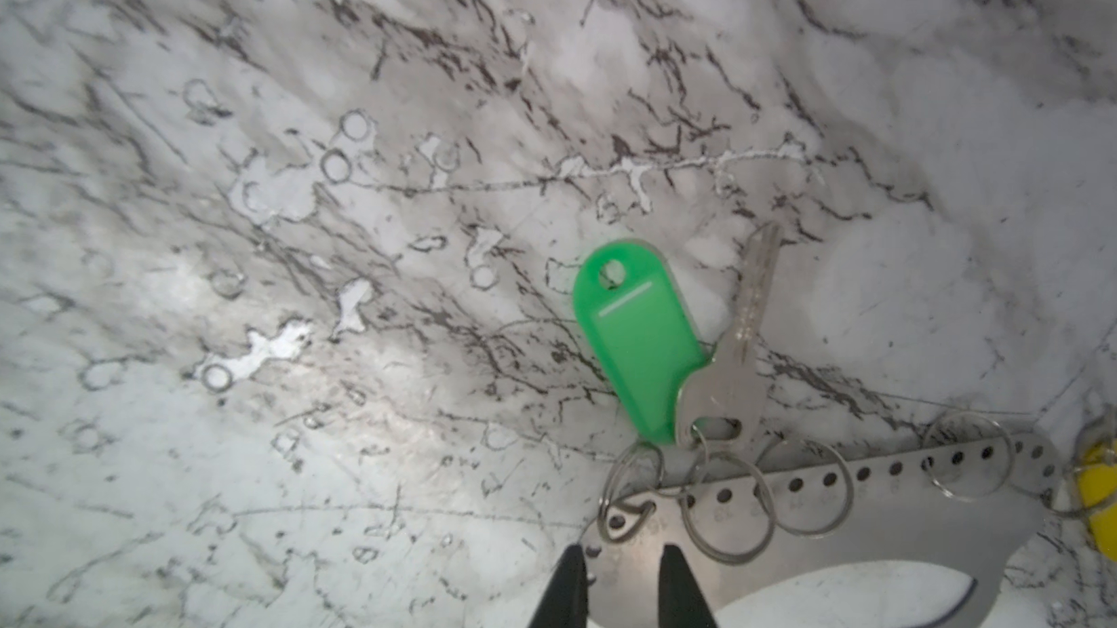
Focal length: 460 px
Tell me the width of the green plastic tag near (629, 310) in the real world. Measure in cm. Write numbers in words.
two centimetres
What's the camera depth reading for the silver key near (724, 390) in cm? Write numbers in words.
eleven centimetres
